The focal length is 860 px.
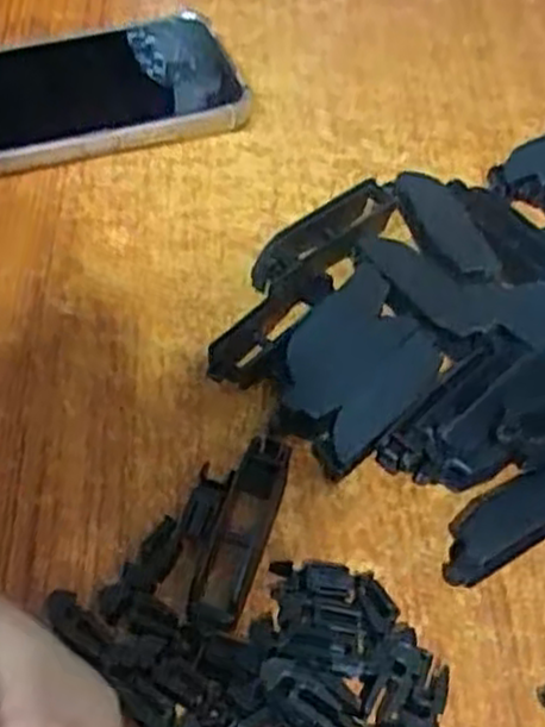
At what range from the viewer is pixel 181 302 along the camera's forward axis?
0.368 metres

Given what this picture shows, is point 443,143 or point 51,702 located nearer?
point 51,702

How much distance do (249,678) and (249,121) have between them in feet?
0.933

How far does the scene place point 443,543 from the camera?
300mm

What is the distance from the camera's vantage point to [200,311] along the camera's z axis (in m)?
0.366

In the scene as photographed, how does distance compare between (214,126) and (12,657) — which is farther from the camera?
(214,126)

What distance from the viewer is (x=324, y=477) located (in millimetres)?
315

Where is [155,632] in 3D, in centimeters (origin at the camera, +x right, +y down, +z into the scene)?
(-3.7, 8.5, 26.0)

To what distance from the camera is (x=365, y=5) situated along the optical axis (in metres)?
0.519

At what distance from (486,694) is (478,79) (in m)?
0.330

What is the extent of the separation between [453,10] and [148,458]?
0.327 metres

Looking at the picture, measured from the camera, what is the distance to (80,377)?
334 millimetres

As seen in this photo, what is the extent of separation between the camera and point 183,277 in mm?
378

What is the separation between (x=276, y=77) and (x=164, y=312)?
170 mm

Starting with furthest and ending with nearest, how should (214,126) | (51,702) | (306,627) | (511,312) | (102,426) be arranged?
1. (214,126)
2. (511,312)
3. (102,426)
4. (306,627)
5. (51,702)

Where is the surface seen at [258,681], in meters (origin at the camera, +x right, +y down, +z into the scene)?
(-0.004, 0.097, 0.251)

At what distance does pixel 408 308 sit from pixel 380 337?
23mm

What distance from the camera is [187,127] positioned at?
1.415 ft

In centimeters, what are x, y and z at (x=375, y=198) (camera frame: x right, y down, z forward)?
(4.4, -6.8, 39.4)

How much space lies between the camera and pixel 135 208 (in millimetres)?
402

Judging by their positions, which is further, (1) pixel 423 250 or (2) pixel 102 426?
(1) pixel 423 250

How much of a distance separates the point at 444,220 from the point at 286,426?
125 mm

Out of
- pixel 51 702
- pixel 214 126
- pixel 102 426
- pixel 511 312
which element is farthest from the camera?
pixel 214 126
